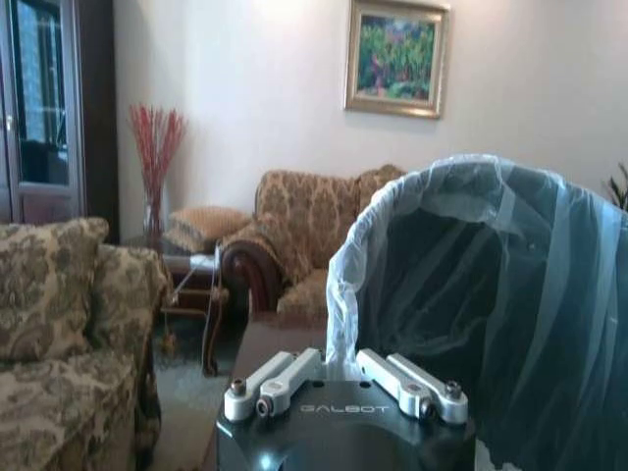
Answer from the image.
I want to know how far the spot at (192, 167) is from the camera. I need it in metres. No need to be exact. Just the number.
2.60

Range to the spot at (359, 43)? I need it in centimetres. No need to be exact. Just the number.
257

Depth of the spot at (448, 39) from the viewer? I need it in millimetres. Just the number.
2629

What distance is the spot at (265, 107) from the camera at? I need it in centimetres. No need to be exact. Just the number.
260

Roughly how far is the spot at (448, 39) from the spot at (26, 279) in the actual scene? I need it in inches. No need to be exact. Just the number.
114

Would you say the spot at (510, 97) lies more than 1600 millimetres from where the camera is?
Yes.

